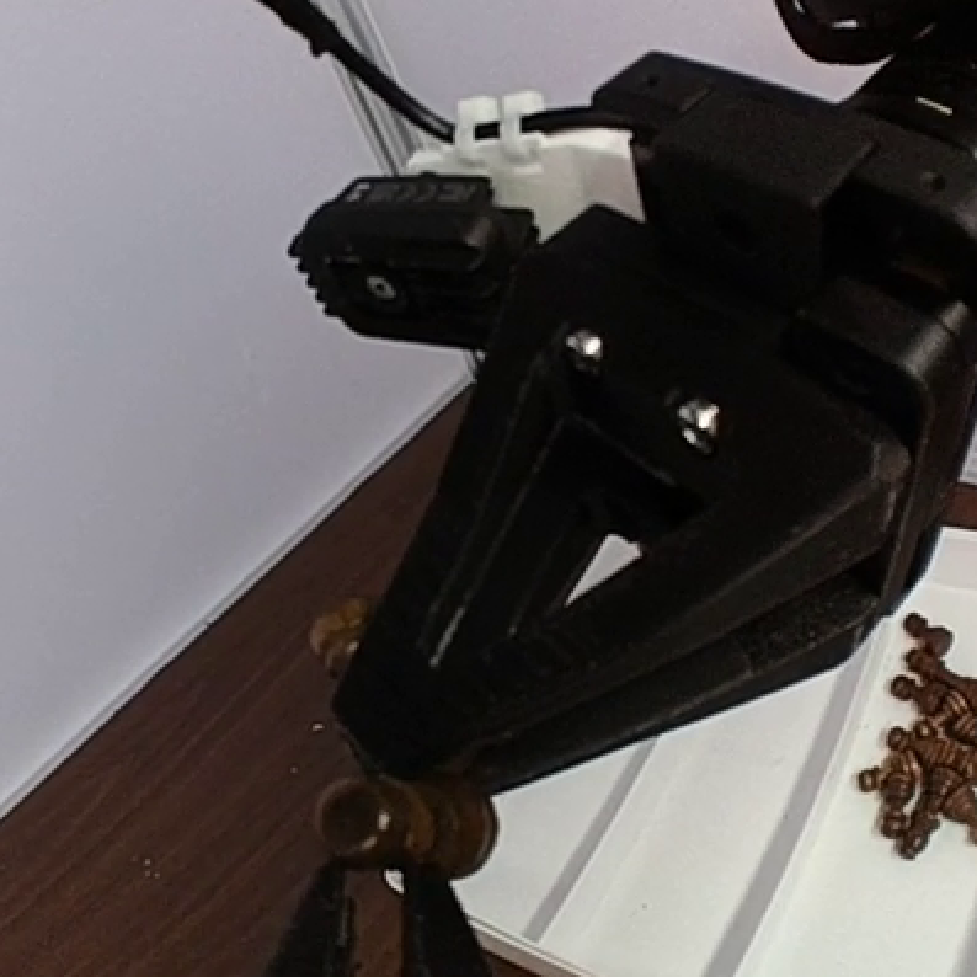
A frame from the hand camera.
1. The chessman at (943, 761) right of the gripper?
Yes.
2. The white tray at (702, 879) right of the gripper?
Yes.
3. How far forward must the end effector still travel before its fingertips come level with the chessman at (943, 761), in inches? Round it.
~6 inches.
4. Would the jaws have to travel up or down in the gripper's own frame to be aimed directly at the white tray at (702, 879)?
Down.
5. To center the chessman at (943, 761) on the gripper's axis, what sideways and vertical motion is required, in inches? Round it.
10 inches right and 6 inches down.
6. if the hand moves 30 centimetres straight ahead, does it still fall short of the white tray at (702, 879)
No.
